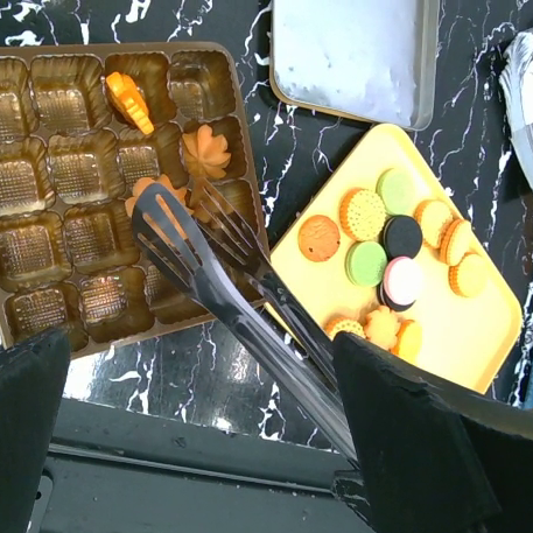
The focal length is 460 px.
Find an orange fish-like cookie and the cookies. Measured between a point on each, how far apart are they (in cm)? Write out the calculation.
Orange fish-like cookie: at (128, 102), depth ≈ 26.7 cm
Cookies: at (402, 237), depth ≈ 43.1 cm
Difference across the image ≈ 24.0 cm
Depth difference = 43.1 - 26.7 = 16.4 cm
Total distance = √(difference across the image² + depth difference²) = √(24.0² + 16.4²) = 29.1 cm
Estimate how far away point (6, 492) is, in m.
0.102
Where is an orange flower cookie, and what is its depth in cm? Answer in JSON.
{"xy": [205, 151], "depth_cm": 31.4}
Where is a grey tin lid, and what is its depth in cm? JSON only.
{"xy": [348, 60], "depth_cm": 41.0}
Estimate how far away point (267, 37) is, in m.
0.377
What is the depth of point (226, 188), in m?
0.330
